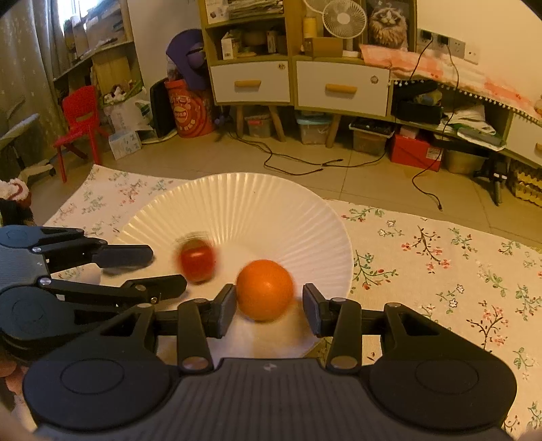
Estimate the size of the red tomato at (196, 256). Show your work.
Physical size ≈ 3.7 cm
Opposite edges: (196, 237), (196, 283)
Size in pixels = 283 - 237 = 46 px
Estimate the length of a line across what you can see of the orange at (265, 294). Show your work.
Physical size ≈ 3.7 cm
Opposite edges: (263, 260), (267, 320)
Size in pixels = sqrt((267 - 263)^2 + (320 - 260)^2) = 60 px
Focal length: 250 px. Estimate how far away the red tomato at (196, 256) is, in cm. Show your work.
Depth = focal length * physical size / size in pixels = 250 * 3.7 / 46 = 20.1 cm
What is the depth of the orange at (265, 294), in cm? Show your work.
Depth = focal length * physical size / size in pixels = 250 * 3.7 / 60 = 15.4 cm
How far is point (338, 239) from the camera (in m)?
0.195
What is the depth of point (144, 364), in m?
0.051
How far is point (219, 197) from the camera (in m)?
0.257
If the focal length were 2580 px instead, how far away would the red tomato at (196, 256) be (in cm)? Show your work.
Depth = focal length * physical size / size in pixels = 2580 * 3.7 / 46 = 207.5 cm
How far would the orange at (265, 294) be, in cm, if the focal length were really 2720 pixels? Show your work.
Depth = focal length * physical size / size in pixels = 2720 * 3.7 / 60 = 167.7 cm
